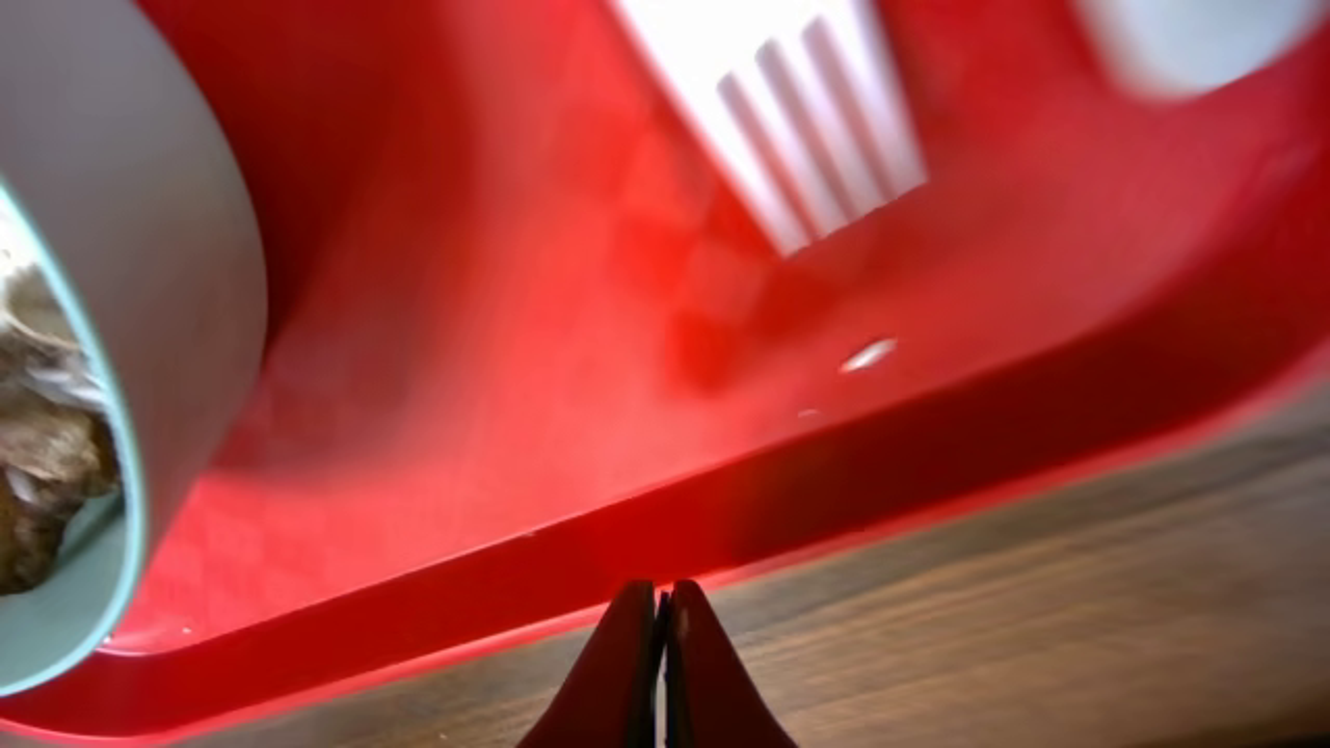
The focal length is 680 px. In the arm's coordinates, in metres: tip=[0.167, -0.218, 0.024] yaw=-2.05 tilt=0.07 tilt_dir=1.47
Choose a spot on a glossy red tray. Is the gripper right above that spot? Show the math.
Glossy red tray: pixel (562, 416)
Spot straight below the gripper: (673, 480)
Error right in the picture ≈ -0.020 m
Error up in the picture ≈ 0.012 m
Picture right, in the arm's axes = (cos(yaw), sin(yaw)) = (cos(-2.05), sin(-2.05)) = (-0.461, -0.887)
Picture up, in the arm's axes = (-sin(yaw), cos(yaw)) = (0.887, -0.461)
Move = error right · picture right + error up · picture up = -0.020 · (-0.461, -0.887) + 0.012 · (0.887, -0.461) = (0.020, 0.012) m
New position = tip + move = (0.167, -0.218) + (0.020, 0.012) = (0.187, -0.206) m
Distance to move = √(0.020² + 0.012²) = 0.023 m
Lined up (within 0.02 m)? 0.023 ≥ 0.02, so no
